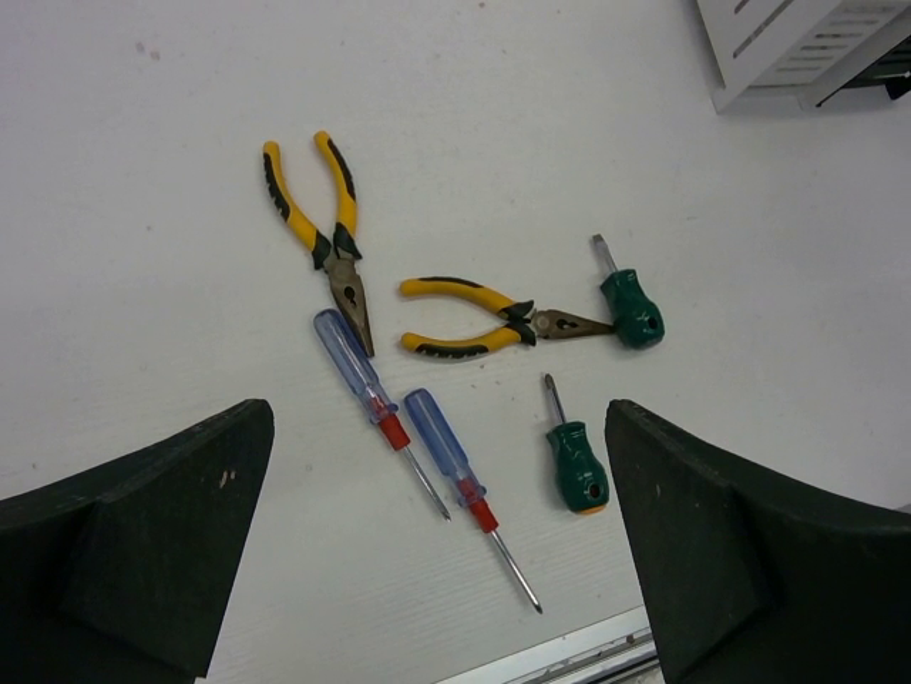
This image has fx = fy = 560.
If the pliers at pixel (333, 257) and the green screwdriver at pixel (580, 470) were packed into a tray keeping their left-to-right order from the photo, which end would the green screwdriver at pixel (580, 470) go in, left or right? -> right
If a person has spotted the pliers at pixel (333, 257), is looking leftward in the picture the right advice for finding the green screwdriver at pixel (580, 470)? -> no
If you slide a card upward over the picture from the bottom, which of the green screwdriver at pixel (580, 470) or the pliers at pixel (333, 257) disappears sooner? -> the green screwdriver
